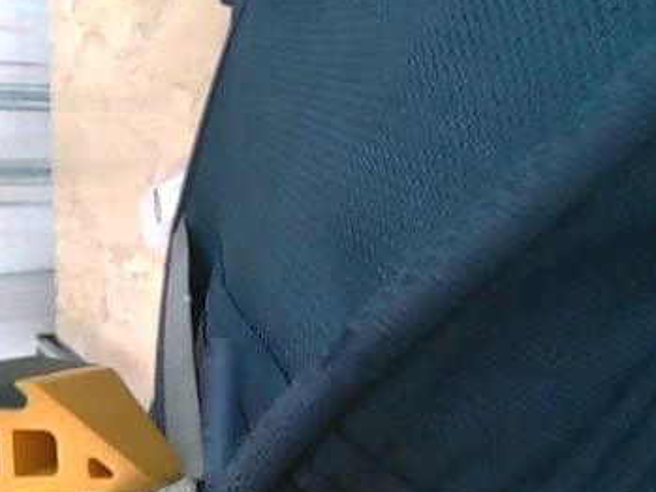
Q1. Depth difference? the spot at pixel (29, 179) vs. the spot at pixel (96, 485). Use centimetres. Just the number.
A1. 57.9

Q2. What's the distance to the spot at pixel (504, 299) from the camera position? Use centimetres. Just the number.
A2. 8.1

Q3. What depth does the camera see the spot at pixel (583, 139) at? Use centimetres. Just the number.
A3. 7.8

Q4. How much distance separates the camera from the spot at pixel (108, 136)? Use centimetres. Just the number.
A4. 55.8

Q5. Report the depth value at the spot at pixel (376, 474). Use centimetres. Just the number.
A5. 8.2

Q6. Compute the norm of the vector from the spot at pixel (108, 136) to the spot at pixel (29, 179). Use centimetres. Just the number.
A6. 20.9

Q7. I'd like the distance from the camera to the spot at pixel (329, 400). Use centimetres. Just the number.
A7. 7.7

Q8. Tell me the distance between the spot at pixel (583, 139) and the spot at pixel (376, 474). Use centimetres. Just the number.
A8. 4.1

